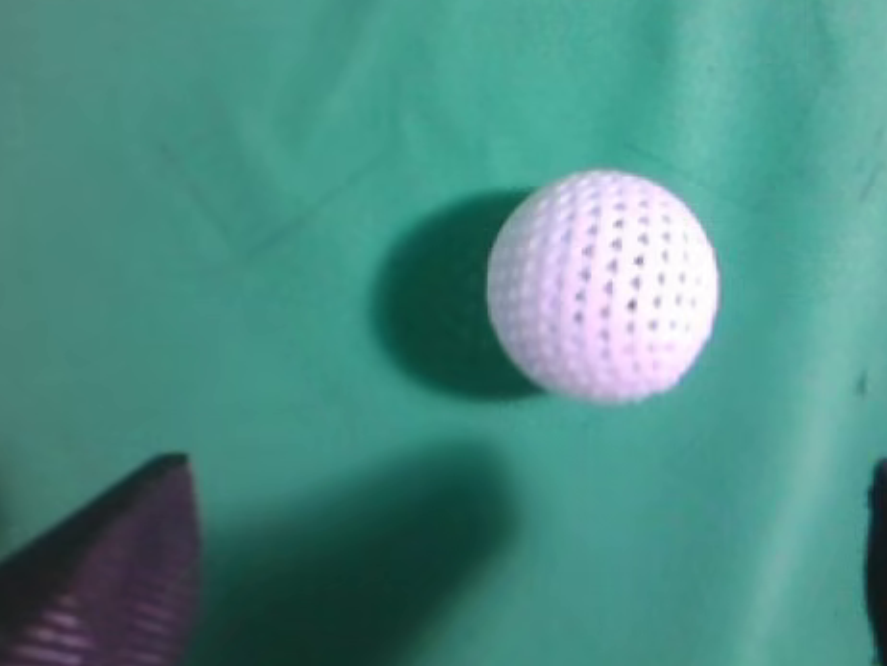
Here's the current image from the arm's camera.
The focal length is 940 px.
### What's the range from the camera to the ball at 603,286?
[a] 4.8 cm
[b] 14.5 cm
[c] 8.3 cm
b

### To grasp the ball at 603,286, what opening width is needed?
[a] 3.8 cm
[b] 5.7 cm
a

